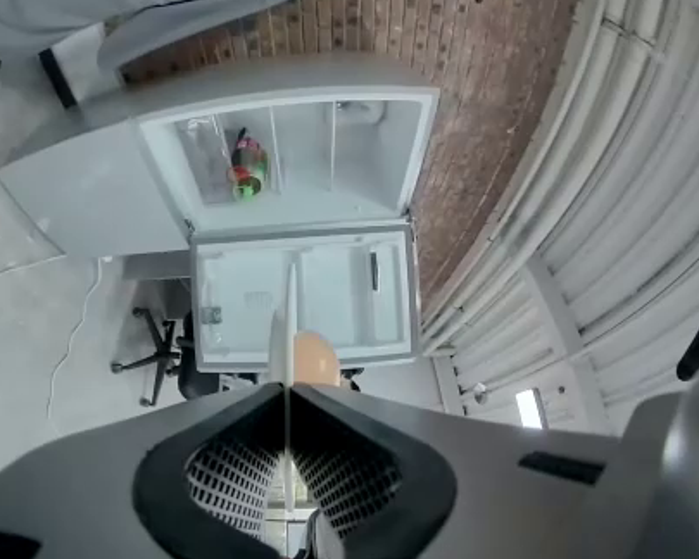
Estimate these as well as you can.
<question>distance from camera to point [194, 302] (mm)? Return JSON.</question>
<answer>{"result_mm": 752}</answer>
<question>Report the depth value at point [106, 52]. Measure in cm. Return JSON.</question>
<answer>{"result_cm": 33.2}</answer>
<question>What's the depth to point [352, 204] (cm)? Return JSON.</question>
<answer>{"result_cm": 96.0}</answer>
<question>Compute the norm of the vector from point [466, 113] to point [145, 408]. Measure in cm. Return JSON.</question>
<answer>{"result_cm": 253.8}</answer>
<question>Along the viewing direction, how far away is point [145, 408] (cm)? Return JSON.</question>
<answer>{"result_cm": 126.5}</answer>
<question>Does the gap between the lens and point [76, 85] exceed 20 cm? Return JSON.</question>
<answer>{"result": true}</answer>
